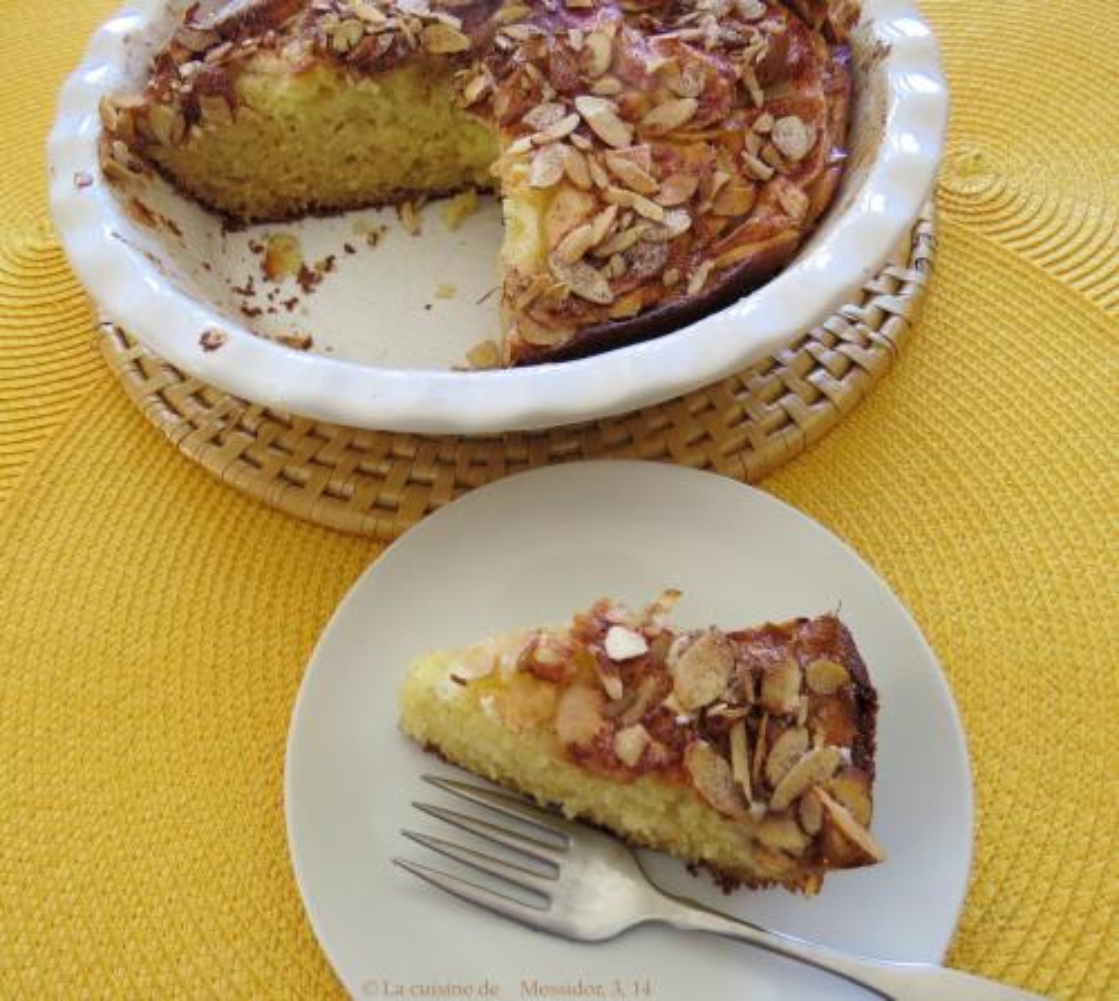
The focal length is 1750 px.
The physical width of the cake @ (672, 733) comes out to six centimetres.
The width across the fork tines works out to three centimetres.
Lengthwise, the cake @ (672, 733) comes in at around eleven centimetres.
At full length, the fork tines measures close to four centimetres.
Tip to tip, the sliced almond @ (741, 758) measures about two centimetres.
